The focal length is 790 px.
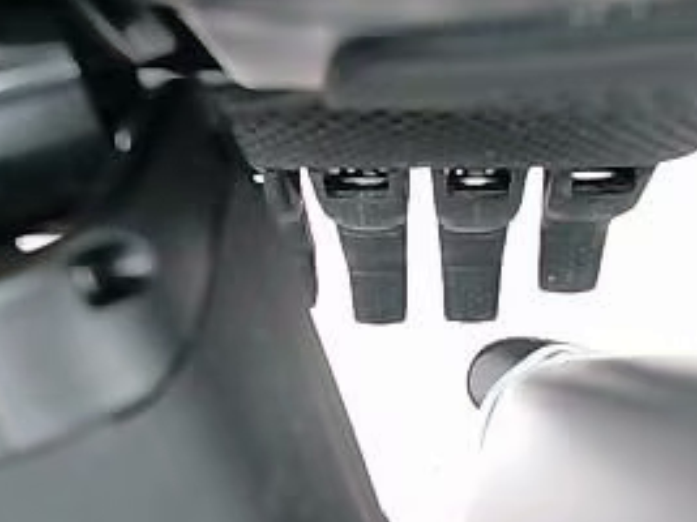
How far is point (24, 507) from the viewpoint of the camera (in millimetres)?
56

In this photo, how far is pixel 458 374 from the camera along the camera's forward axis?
531 mm

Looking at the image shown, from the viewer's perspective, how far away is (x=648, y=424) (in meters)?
0.086

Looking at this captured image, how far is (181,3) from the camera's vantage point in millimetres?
60

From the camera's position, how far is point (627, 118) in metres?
0.084

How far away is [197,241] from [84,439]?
0.054 ft

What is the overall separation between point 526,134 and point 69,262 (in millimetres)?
61

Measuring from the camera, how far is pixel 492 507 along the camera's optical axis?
12.1 cm

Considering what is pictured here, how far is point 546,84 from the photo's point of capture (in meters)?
0.071

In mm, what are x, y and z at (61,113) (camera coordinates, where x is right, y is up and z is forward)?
(-21, 10, 61)

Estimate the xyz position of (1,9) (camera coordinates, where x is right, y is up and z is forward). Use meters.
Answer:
(-0.023, 0.017, 0.059)

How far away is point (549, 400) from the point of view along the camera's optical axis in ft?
0.411

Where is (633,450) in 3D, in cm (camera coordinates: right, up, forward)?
(3.2, -2.1, 8.5)

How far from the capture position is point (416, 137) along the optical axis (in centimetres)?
9.9
